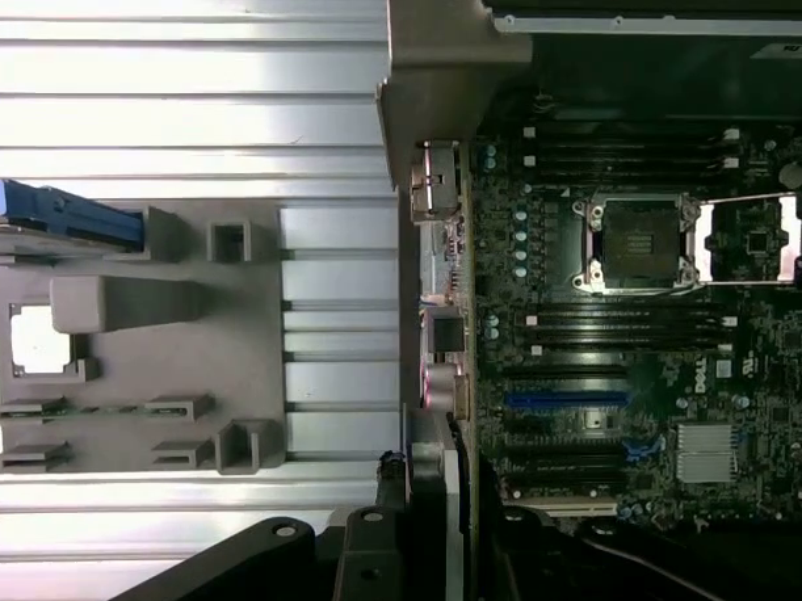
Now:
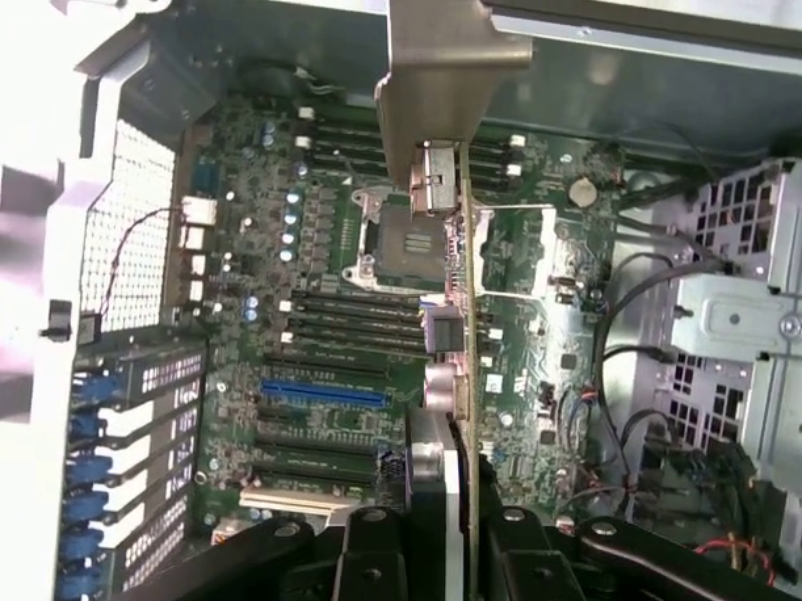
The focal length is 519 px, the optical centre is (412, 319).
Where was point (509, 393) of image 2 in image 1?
[739, 376]
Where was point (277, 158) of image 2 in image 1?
[496, 179]
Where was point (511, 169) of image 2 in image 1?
[729, 163]
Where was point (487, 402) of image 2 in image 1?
[719, 387]
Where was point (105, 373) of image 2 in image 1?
hidden
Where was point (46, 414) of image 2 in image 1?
hidden
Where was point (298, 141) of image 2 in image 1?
[525, 160]
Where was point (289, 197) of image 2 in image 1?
[517, 215]
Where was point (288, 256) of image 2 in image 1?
[522, 272]
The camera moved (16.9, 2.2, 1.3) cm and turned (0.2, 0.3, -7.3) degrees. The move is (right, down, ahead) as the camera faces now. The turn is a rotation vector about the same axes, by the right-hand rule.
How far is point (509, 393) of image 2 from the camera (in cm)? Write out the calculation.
In image 1: (739, 376)
Lens distortion: small
With the camera's turn undone = (739, 376) rotated by (-0.2, -0.3, 7.3) degrees = (725, 418)
Parallax in x = 725 − 509 = 216 px
Pixels from centre = 725 − 412 = 313 px
Depth = (focal length × move right − pixels from centre × move ahead) / parallax = (519 × 16.9 − 313 × 1.3) / 216 = (8771.1 − 406.9) / 216 = 8364.2 / 216 = 38.7 cm
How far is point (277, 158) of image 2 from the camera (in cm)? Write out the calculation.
In image 1: (496, 179)
Lens distortion: small
With the camera's turn undone = (496, 179) rotated by (-0.2, -0.3, 7.3) degrees = (510, 193)
Parallax in x = 510 − 277 = 233 px
Pixels from centre = 510 − 412 = 98 px
Depth = (focal length × move right − pixels from centre × move ahead) / parallax = (519 × 16.9 − 98 × 1.3) / 233 = (8771.1 − 127.4) / 233 = 8643.7 / 233 = 37.1 cm
